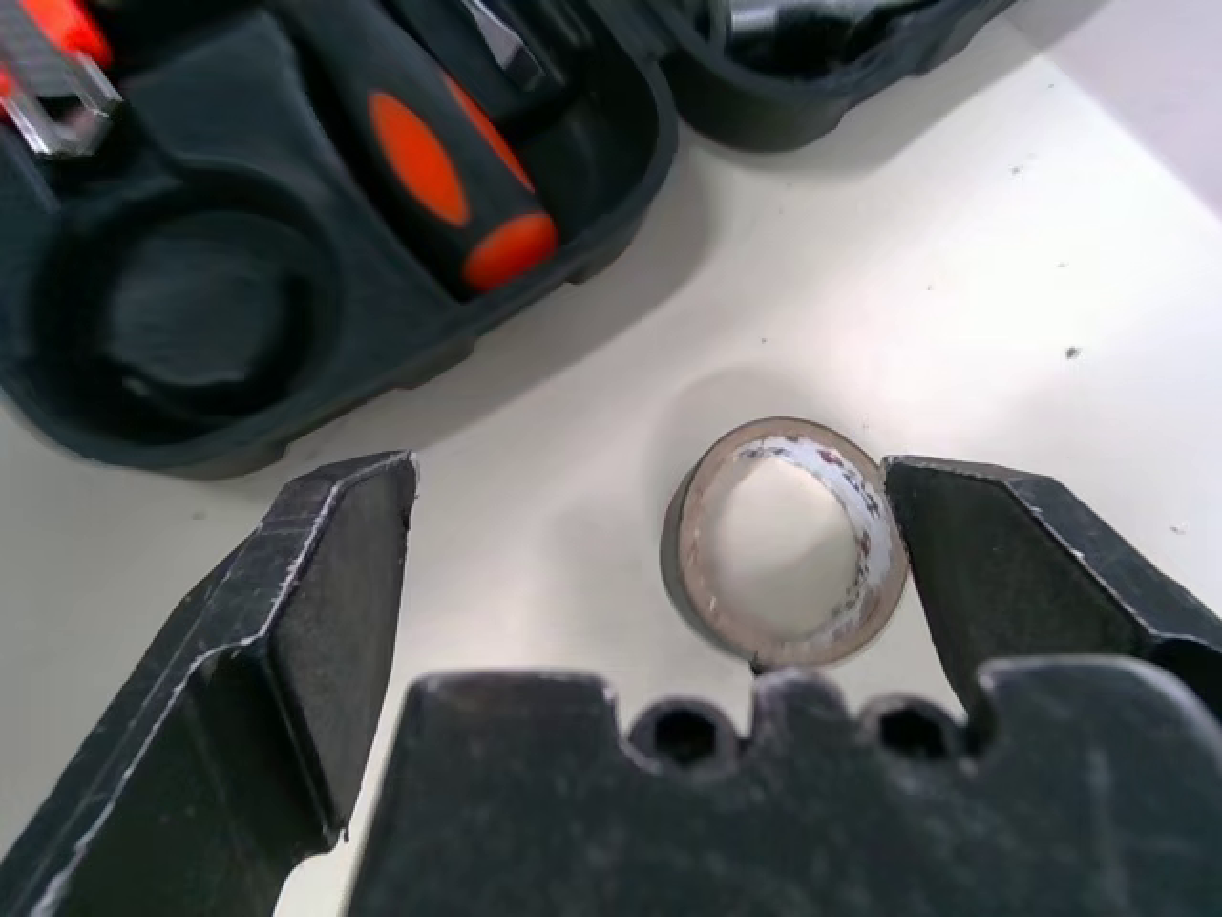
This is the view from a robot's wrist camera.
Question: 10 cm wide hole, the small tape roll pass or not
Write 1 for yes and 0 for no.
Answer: 1

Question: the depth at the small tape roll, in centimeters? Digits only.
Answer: 16.4

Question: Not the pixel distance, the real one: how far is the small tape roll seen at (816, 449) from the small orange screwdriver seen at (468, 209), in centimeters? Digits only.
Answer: 8.8

